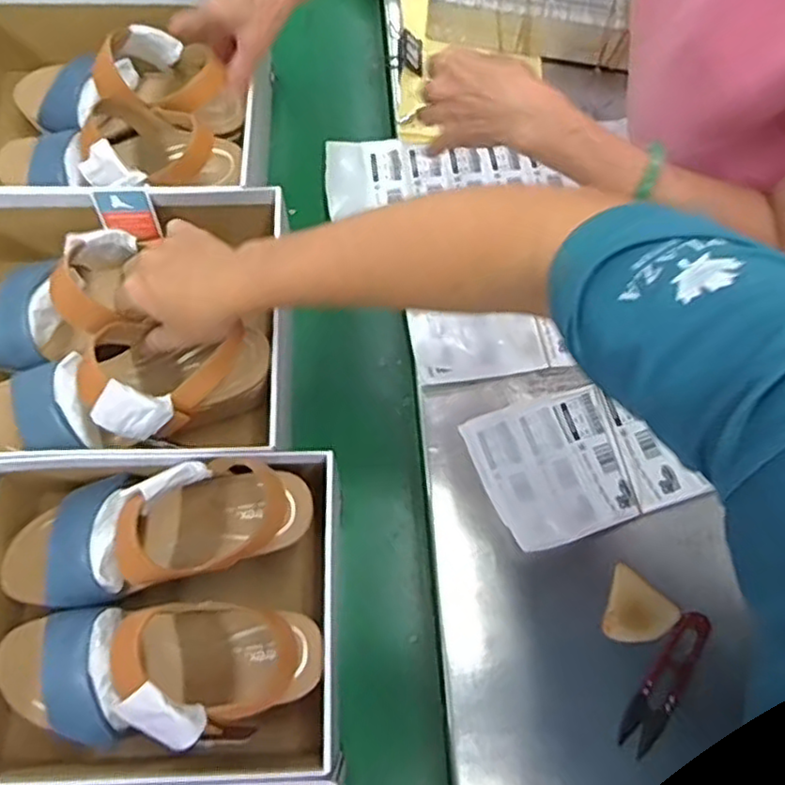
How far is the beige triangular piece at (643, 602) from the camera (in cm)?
55.1
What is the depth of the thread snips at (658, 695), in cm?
53.4
